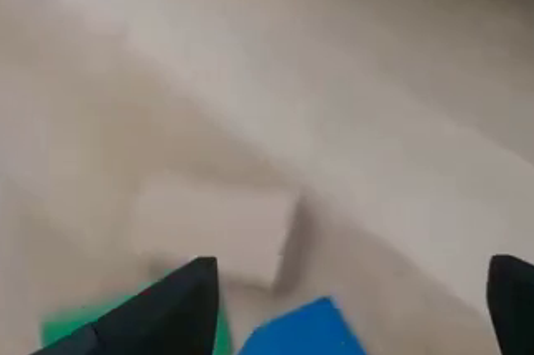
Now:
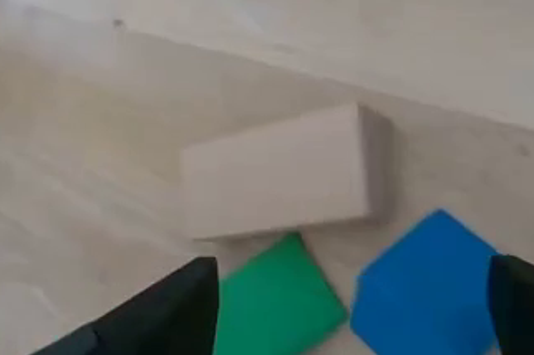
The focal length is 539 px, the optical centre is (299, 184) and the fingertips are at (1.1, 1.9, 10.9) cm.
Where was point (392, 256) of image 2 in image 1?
[281, 322]
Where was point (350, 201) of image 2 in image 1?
[265, 271]
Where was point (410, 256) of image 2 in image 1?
[295, 328]
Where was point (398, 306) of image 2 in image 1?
out of view
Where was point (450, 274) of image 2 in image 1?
[319, 349]
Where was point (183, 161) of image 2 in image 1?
[143, 189]
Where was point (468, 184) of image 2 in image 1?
[355, 285]
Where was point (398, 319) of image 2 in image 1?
out of view
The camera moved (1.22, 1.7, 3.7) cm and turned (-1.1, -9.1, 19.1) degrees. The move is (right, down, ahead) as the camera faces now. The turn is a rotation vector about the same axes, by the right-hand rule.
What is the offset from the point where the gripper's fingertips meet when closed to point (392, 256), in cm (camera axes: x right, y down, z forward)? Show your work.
Same point in image 1: (281, 322)
Lens distortion: small
With the camera's turn undone = (281, 322) rotated by (1.1, 9.1, -19.1) degrees = (410, 297)
Parallax in y = 297 − 256 = 41 px
Pixels from centre = 297 − 184 = 113 px
Depth = (focal length × move down − pixels from centre × move ahead) / parallax = (539 × 1.7 − 113 × 3.7) / 41 = (916.3 − 418.1) / 41 = 498.2 / 41 = 12.2 cm
Right of the camera = (x − centre x) × depth / focal length = (392 − 299) × 12.2 / 539 = 2.1 cm
Down from the camera = (y − centre y) × depth / focal length = (256 − 184) × 12.2 / 539 = 1.6 cm
From the fingertips = (right, down, depth) − fingertips = (2.1, 1.6, 12.2) − (1.1, 1.9, 10.9) = (1.0, -0.3, 1.3) cm
If I closed now, would that point be between the fingertips? maybe
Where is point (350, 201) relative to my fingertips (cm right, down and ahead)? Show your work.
Same point in image 1: (265, 271)
Lens distortion: small
With the camera's turn undone = (265, 271) rotated by (1.1, 9.1, -19.1) degrees = (378, 253)
Parallax in y = 253 − 201 = 52 px
Pixels from centre = 253 − 184 = 69 px
Depth = (focal length × move down − pixels from centre × move ahead) / parallax = (539 × 1.7 − 69 × 3.7) / 52 = (916.3 − 255.3) / 52 = 661 / 52 = 12.7 cm
Right of the camera = (x − centre x) × depth / focal length = (350 − 299) × 12.7 / 539 = 1.2 cm
Down from the camera = (y − centre y) × depth / focal length = (201 − 184) × 12.7 / 539 = 0.4 cm
From the fingertips = (right, down, depth) − fingertips = (1.2, 0.4, 12.7) − (1.1, 1.9, 10.9) = (0.1, -1.5, 1.8) cm
If I closed now, would that point be between the fingertips? no
